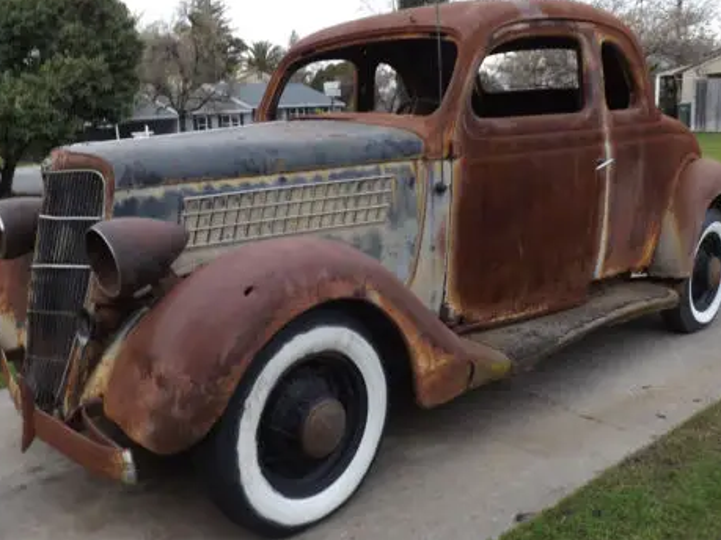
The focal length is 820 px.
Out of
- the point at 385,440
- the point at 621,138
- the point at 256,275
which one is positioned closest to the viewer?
the point at 256,275

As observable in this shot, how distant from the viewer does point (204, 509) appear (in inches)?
119

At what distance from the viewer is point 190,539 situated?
281 cm

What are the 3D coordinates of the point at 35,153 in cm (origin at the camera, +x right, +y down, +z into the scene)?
(-693, -249, 1721)

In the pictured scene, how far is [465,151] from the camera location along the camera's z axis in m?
3.56

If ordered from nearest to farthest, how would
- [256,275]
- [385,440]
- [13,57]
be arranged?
[256,275], [385,440], [13,57]

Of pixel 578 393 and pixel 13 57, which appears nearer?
pixel 578 393

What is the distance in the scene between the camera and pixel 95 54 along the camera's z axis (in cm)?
1518

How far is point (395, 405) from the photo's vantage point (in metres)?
4.03

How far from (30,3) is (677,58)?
30.2 m

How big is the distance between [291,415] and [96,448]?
664 mm

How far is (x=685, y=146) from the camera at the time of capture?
4919mm

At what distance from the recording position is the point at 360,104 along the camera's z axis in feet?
15.7

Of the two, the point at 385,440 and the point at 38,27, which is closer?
the point at 385,440

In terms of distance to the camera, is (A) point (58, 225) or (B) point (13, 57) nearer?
(A) point (58, 225)

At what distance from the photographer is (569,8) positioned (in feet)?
13.8

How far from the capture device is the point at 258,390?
2608mm

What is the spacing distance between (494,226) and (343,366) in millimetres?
1170

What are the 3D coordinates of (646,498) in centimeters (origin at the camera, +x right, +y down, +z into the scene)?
(102, 81, 292)

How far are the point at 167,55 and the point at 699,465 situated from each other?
2597 centimetres

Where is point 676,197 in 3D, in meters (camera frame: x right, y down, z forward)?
(1.83, -0.42, 4.82)

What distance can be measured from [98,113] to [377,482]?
13622 millimetres

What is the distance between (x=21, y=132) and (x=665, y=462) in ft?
42.8
